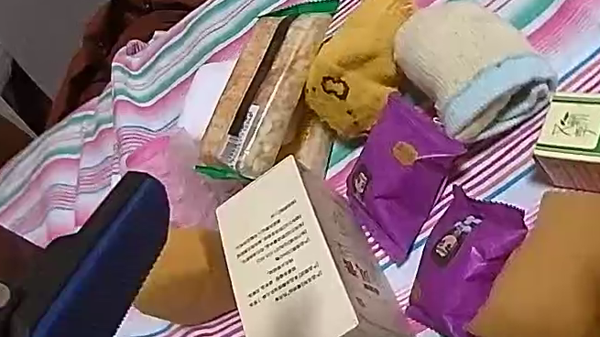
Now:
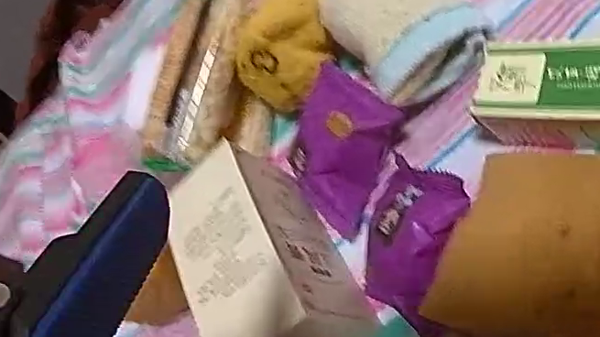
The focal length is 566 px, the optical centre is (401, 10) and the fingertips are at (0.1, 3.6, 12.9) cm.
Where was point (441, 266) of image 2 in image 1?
[494, 290]
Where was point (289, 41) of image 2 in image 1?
[359, 71]
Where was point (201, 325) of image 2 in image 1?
[246, 327]
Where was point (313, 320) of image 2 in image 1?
[364, 330]
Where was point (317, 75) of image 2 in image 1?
[383, 106]
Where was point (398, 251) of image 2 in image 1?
[452, 273]
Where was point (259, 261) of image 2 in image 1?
[315, 272]
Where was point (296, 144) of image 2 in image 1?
[357, 168]
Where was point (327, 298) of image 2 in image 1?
[376, 313]
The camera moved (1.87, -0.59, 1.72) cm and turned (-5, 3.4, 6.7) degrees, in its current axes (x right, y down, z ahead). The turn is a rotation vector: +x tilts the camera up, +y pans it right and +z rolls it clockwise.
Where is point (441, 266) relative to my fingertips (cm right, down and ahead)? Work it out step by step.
In image 1: (494, 290)
Lens distortion: too large to triangulate
Depth by eye ≈ 16.8 cm
Right of the camera ≈ 1.3 cm
Down from the camera ≈ 8.2 cm
Offset = (right, down, depth) - fingertips = (1.3, 8.2, 16.8) - (0.1, 3.6, 12.9) = (1.2, 4.6, 3.9) cm
Between the fingers? no
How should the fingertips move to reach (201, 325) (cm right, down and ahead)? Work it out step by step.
In image 1: (246, 327)
Lens distortion: too large to triangulate
Depth by eye ≈ 18.6 cm
Right of the camera ≈ -7.8 cm
Down from the camera ≈ 12.3 cm
Offset = (right, down, depth) - fingertips = (-7.8, 12.3, 18.6) - (0.1, 3.6, 12.9) = (-7.9, 8.7, 5.7) cm
Between the fingers? no
